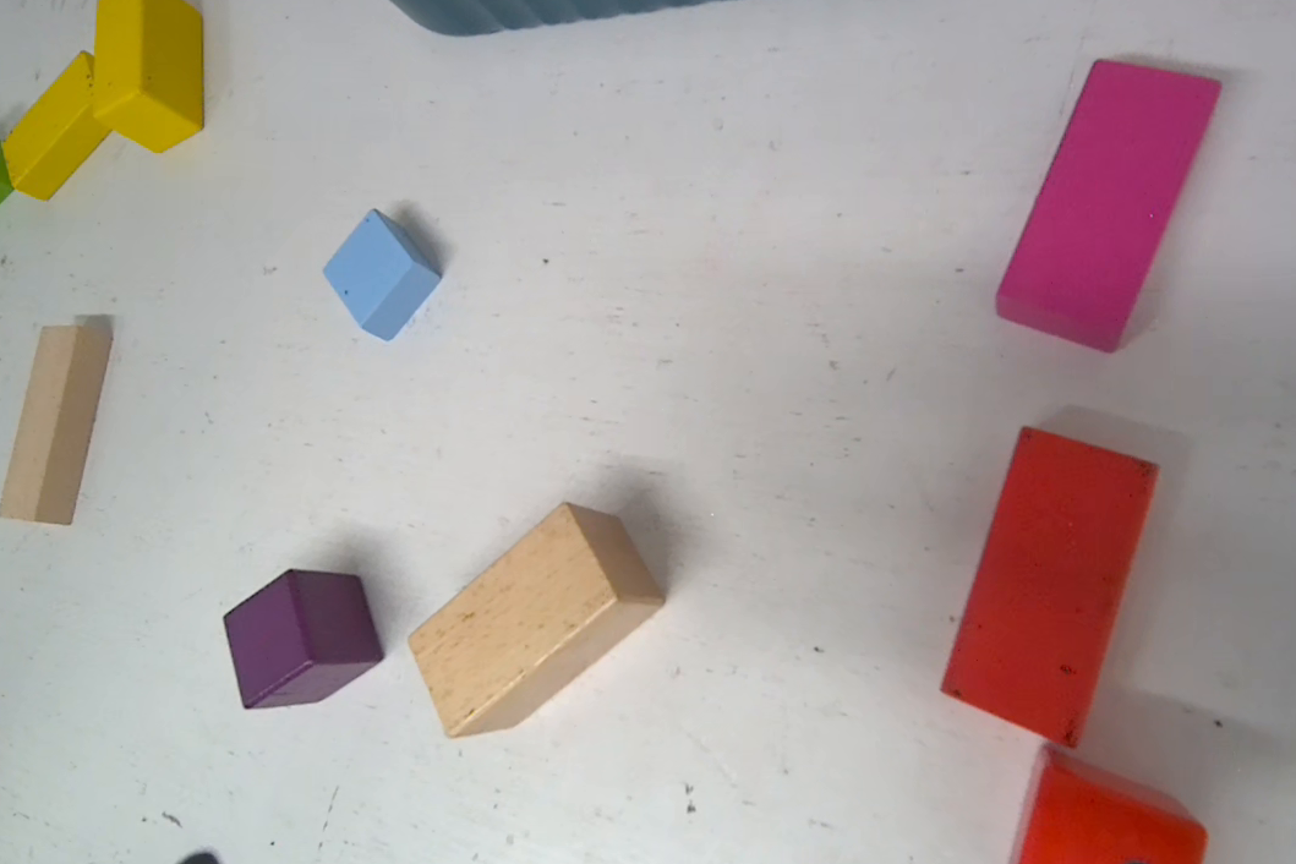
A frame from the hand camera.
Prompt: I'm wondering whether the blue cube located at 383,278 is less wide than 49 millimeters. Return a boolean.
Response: True

